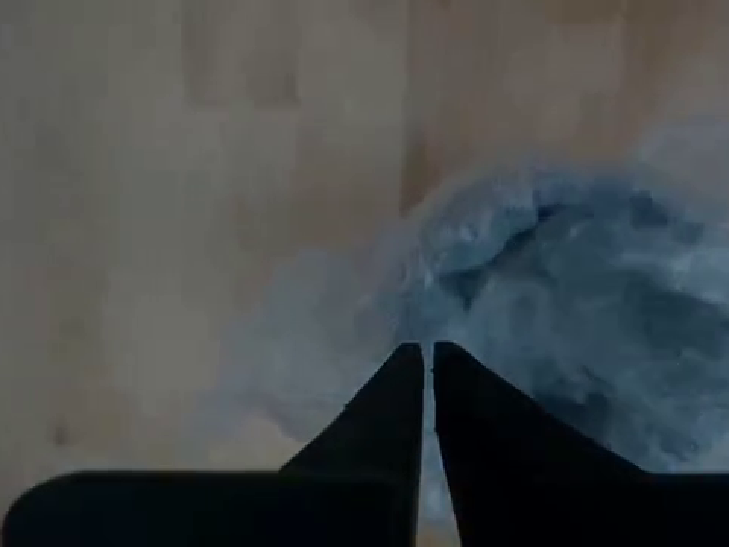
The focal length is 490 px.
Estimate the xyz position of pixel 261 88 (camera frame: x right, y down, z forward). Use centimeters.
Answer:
(-3.9, -7.0, 18.8)

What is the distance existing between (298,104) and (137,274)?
0.10 m

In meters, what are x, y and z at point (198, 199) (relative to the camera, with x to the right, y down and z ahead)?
(-0.066, -0.029, 0.198)

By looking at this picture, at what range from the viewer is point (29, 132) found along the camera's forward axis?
0.19 m

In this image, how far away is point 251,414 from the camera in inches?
8.68

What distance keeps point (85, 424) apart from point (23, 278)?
0.07m

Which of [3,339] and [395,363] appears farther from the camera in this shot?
[3,339]

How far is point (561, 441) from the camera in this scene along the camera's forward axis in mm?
61

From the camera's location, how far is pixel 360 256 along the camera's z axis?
204mm

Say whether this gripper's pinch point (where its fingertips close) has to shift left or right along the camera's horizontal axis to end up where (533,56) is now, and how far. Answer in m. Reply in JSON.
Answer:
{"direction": "right", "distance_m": 0.051}

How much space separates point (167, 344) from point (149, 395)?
26 millimetres

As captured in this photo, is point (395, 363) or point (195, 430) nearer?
point (395, 363)

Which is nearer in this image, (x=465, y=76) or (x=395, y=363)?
(x=395, y=363)

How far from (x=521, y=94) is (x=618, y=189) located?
5.3 cm

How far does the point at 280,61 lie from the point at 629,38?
133mm

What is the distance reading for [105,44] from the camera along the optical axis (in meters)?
0.18

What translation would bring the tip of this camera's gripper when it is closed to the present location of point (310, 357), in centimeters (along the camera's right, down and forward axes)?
(-3.7, 1.8, 10.6)

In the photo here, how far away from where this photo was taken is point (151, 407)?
8.64 inches

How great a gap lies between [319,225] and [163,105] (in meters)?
0.07

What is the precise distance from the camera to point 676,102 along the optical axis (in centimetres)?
19.0

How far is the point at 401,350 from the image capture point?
93 mm

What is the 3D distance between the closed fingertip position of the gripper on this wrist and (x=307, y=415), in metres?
0.13

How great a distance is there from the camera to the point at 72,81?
187mm

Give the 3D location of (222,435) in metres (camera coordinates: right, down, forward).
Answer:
(-0.064, 0.073, 0.223)

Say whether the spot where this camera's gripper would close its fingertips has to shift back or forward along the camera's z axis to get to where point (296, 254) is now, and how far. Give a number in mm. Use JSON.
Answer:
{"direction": "forward", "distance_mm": 95}
